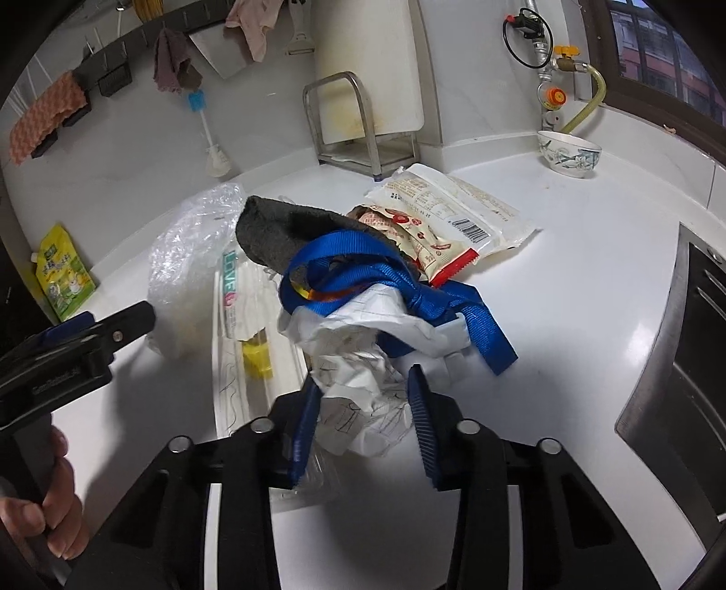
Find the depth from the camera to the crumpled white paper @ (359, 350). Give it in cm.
11.1
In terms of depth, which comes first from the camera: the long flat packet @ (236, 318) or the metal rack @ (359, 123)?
long flat packet
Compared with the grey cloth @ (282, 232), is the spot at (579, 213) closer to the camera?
No
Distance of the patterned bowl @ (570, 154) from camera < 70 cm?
Yes
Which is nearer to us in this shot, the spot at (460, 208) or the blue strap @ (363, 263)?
blue strap @ (363, 263)
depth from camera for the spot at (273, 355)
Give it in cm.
14.3
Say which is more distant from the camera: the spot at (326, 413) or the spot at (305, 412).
spot at (326, 413)
